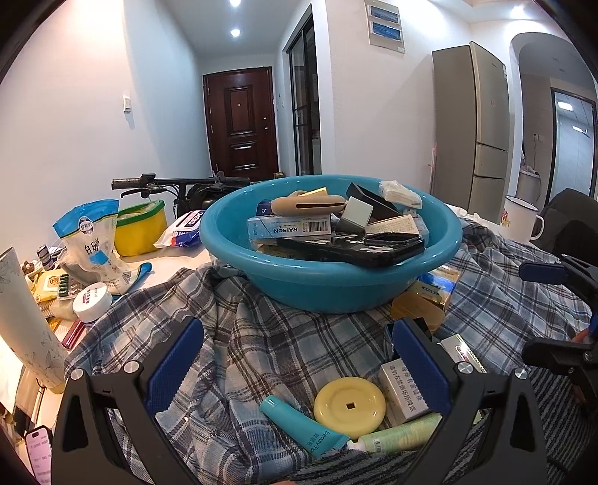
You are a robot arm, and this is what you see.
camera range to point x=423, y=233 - 25 centimeters
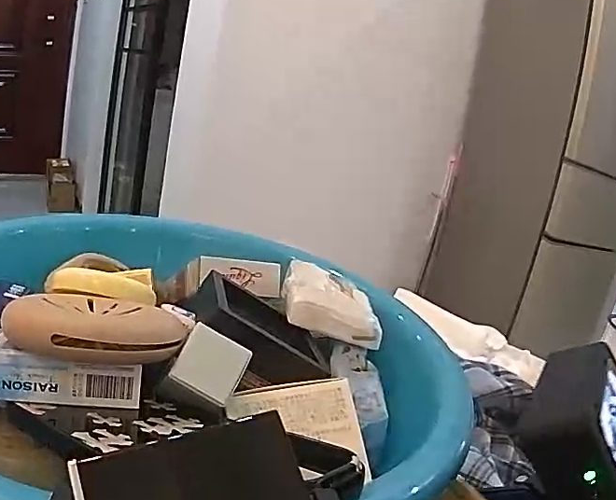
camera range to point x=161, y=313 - 24 centimeters
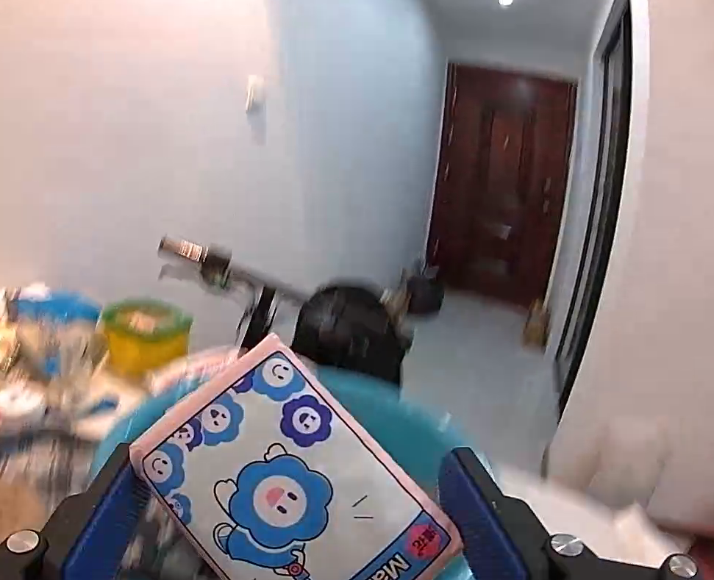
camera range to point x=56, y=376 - 47 centimeters
